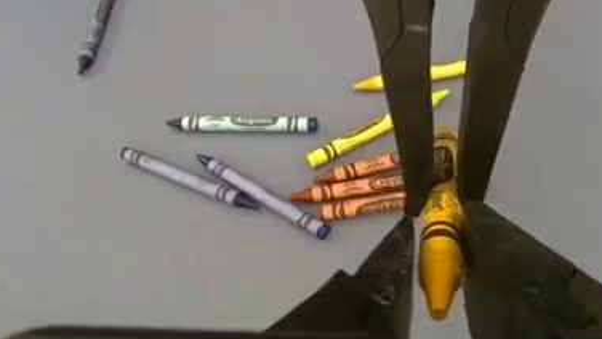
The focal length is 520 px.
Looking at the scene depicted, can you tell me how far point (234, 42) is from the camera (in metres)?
0.353

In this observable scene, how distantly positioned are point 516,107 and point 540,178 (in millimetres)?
47

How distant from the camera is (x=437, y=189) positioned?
4.60 inches

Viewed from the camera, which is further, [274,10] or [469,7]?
[274,10]

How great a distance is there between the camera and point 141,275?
0.285m

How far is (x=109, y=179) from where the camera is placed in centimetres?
31.9

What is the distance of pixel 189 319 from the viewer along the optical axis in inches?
10.56

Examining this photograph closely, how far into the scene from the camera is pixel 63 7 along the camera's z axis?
404mm

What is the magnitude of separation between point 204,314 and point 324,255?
0.065 metres

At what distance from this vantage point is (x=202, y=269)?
279 millimetres

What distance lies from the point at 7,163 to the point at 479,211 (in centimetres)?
32.1

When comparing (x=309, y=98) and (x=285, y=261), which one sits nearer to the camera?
(x=285, y=261)

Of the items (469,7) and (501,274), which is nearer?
(501,274)

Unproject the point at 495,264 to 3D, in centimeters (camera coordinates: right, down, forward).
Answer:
(3.0, 1.5, 7.7)

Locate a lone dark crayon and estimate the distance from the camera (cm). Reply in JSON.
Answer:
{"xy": [96, 24], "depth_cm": 38.0}

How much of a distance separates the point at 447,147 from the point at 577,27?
0.794 feet

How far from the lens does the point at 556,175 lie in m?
0.262

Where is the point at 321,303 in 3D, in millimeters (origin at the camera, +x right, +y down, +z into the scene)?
(3, 16, 65)
